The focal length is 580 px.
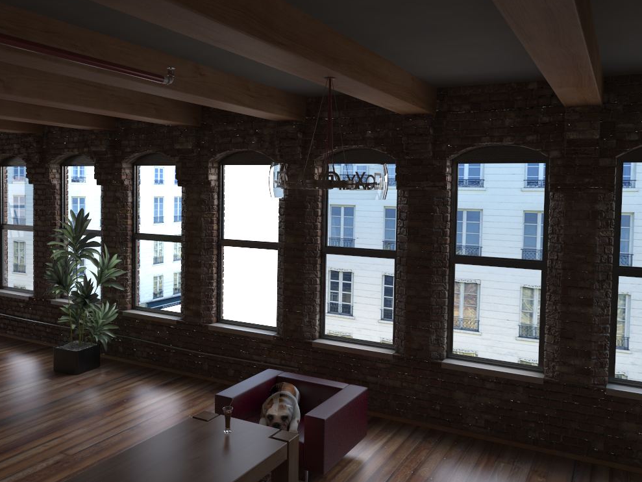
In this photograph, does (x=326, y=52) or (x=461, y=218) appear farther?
(x=461, y=218)

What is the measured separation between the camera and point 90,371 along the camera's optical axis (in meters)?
7.43

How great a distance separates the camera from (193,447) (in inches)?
161

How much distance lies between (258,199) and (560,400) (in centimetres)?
388

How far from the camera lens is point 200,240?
23.4ft

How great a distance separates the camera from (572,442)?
528 centimetres

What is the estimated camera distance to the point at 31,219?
8.93 m

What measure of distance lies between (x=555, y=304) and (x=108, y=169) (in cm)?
581

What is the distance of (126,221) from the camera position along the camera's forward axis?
25.6 feet

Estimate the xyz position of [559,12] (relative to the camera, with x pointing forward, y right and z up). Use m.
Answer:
(2.36, 0.99, 0.95)

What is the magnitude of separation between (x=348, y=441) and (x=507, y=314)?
1987 millimetres

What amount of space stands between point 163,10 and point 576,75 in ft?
8.51

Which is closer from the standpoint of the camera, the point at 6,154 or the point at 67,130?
the point at 67,130

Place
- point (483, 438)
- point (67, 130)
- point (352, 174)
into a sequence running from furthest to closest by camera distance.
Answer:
point (67, 130) → point (483, 438) → point (352, 174)

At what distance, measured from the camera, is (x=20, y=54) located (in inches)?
130

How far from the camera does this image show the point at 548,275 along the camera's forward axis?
211 inches

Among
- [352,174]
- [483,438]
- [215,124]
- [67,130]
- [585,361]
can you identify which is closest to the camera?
[352,174]

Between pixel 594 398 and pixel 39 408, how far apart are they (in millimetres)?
5527

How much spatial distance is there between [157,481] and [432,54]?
136 inches

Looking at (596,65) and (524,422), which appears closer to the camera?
(596,65)

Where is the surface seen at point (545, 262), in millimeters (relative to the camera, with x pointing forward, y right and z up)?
(5418, 2105, -196)

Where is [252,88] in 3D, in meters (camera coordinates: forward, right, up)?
(5.35, -0.65, 1.43)

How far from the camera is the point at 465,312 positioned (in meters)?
5.82
